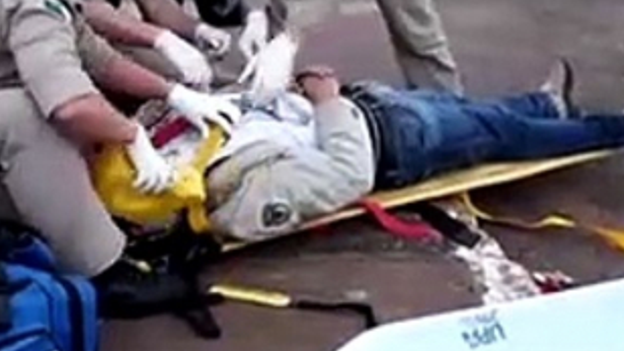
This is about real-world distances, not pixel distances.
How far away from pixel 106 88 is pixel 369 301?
90 centimetres

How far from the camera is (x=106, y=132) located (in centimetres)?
339

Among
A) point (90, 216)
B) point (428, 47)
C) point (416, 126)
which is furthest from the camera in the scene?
point (428, 47)

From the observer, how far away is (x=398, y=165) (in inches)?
159

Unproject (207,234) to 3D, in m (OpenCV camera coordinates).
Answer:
(-0.28, 0.16, 3.80)

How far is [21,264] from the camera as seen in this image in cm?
310

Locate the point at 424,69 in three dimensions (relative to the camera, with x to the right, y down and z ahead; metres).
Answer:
(0.39, -0.36, 4.92)

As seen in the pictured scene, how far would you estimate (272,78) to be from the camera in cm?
409

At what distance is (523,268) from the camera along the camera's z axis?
396 centimetres

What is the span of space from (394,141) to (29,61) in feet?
3.86

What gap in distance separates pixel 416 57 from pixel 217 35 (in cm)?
79

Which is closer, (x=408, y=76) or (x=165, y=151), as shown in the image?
(x=165, y=151)

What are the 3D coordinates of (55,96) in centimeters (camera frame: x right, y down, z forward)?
(-59, -18, 325)

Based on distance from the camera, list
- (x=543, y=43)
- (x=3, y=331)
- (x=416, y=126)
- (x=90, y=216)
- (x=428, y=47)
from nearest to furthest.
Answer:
(x=3, y=331) < (x=90, y=216) < (x=416, y=126) < (x=428, y=47) < (x=543, y=43)

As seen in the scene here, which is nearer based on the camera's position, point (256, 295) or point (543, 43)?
point (256, 295)

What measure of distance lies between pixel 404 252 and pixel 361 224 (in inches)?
6.8

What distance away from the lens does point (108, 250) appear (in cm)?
348

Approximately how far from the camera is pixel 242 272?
3862 mm

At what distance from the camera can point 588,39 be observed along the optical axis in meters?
6.62

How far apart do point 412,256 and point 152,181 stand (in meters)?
0.81

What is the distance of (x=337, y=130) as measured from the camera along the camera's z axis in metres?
3.92

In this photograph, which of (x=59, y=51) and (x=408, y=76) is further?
(x=408, y=76)

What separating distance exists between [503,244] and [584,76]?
203 centimetres
